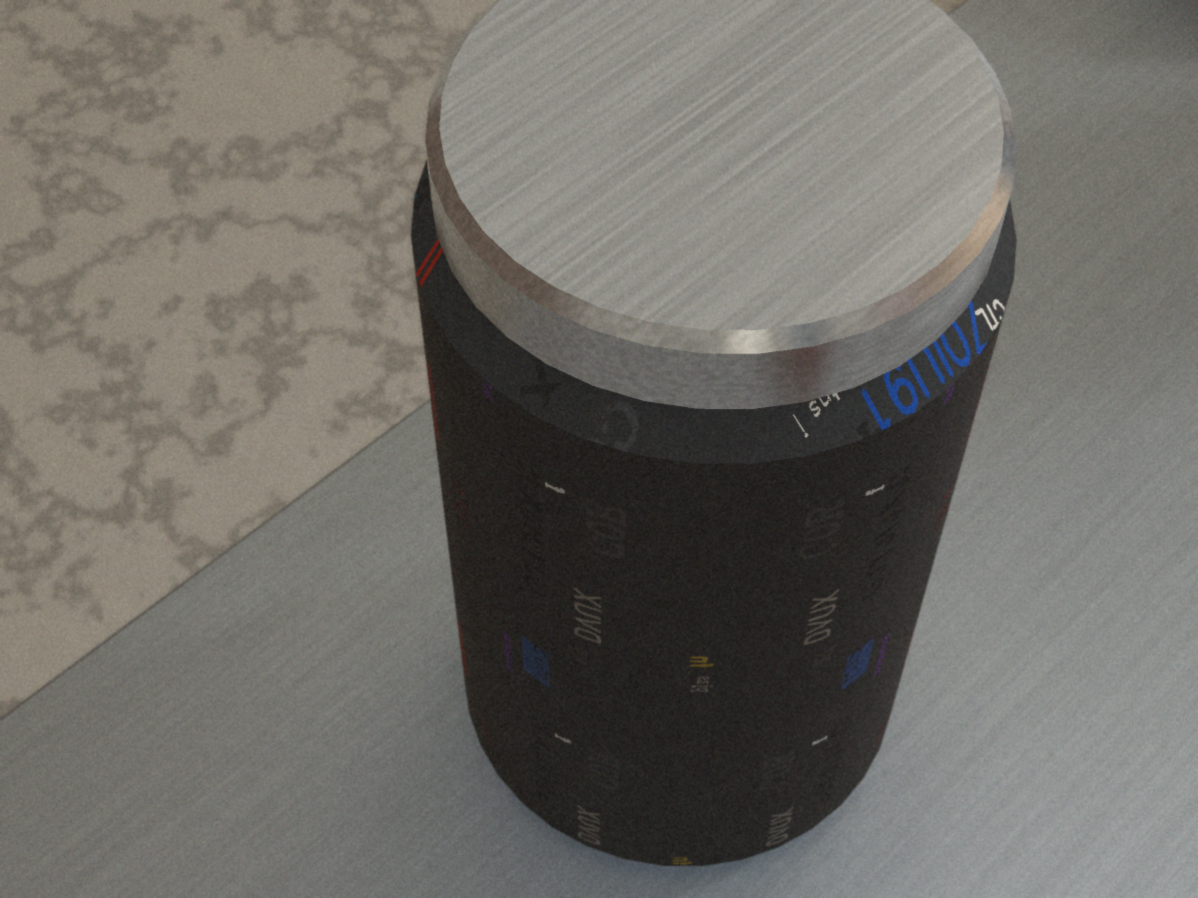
Pixel (370, 465) appears at a camera distance of 39.4cm.
The jar at pixel (703, 391) appears at a camera distance of 22.4cm.
Pixel (431, 471) appears at a camera distance of 39.3cm.
Pixel (881, 662) appears at a camera distance of 29.9cm.
